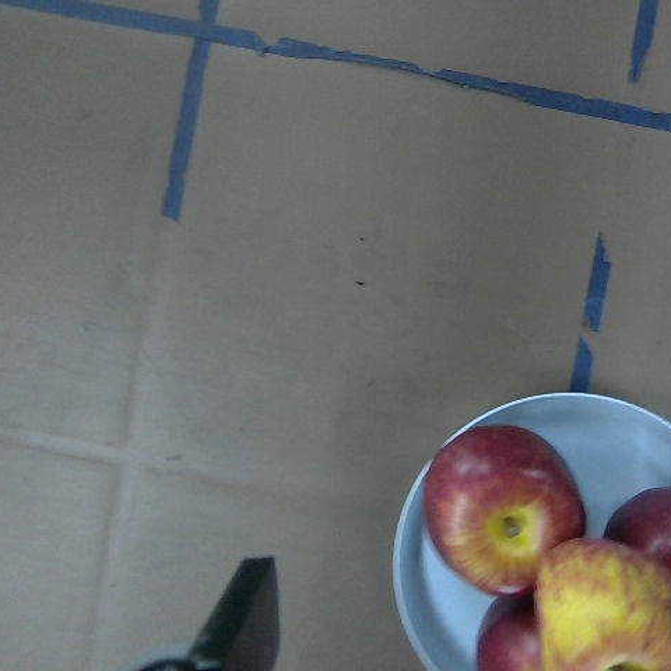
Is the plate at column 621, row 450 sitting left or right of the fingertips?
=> right
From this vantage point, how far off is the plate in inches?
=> 13.7
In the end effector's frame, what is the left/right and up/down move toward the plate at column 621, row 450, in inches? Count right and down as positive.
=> [3.7, 0.8]
